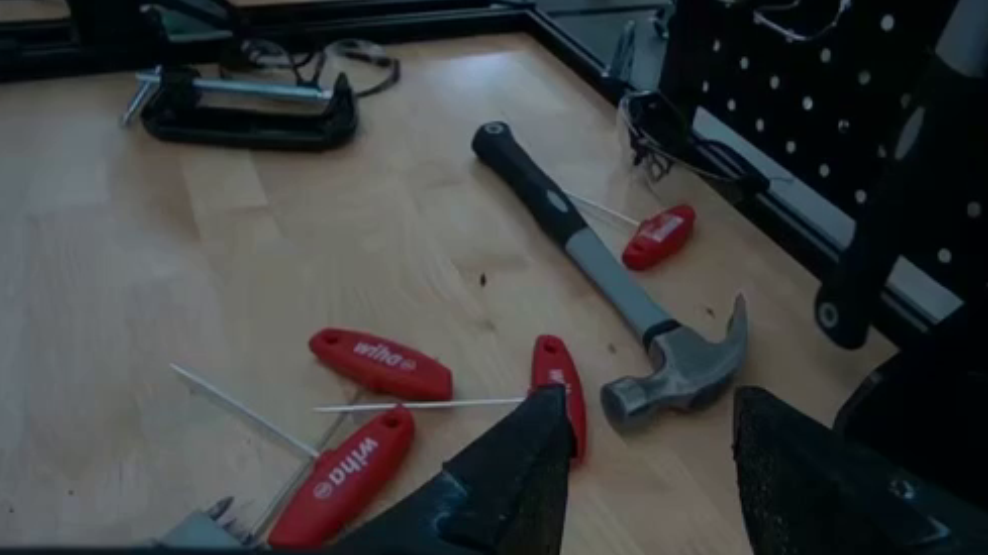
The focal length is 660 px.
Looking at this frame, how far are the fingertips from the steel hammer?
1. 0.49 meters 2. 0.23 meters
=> 2
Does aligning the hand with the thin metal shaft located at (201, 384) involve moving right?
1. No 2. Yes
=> 1
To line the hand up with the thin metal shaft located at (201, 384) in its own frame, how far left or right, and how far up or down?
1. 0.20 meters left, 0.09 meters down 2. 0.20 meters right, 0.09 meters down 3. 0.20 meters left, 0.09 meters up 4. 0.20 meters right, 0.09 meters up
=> 1
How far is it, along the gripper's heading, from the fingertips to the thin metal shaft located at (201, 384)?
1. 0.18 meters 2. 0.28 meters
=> 1
